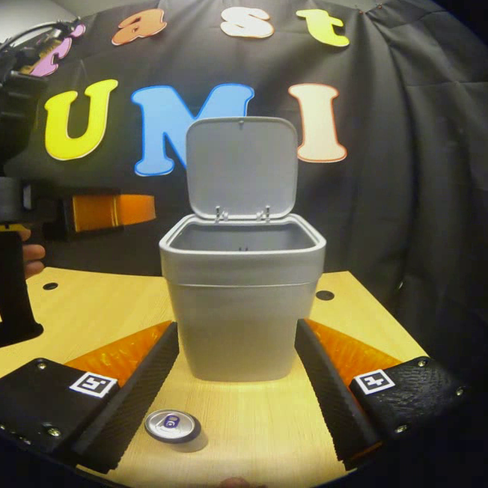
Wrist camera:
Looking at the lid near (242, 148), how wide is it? I'd say 18.9 centimetres.
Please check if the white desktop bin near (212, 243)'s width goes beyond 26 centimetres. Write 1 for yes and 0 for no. 0
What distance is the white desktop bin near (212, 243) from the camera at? Close to 42.1 centimetres.
